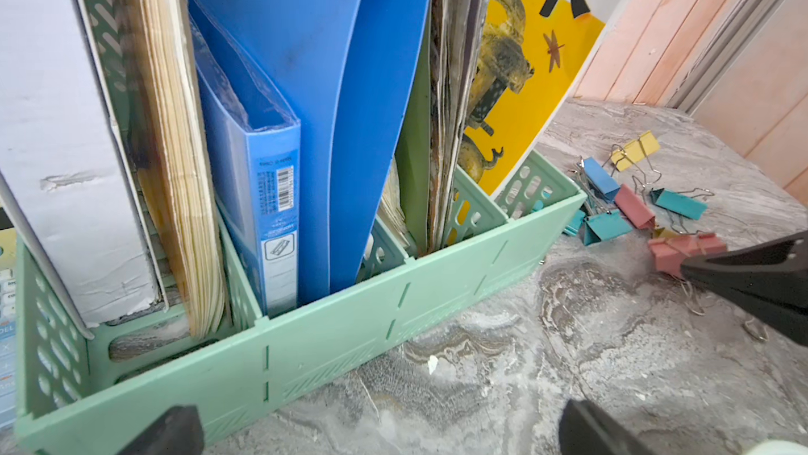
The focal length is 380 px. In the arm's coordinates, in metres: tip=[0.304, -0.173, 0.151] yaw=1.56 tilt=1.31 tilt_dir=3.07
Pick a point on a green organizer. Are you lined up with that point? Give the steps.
Green organizer: at (316, 369)
Going straight down, the gripper lands: below the picture
Offset right in the picture ≈ -0.014 m
Offset up in the picture ≈ 0.062 m
Picture right, in the arm's axes = (cos(yaw), sin(yaw)) = (cos(1.56), sin(1.56)) = (0.011, 1.000)
Picture up, in the arm's axes = (-sin(yaw), cos(yaw)) = (-1.000, 0.011)
Move = offset right × picture right + offset up × picture up = -0.014 × (0.011, 1.000) + 0.062 × (-1.000, 0.011) = (-0.062, -0.013) m
Target = tip + move = (0.304, -0.173) + (-0.062, -0.013) = (0.242, -0.186) m
Length of the move = √((-0.062)² + (-0.013)²) = 0.063 m
Lined up (within 0.02 m)? 0.063 ≥ 0.02, so no
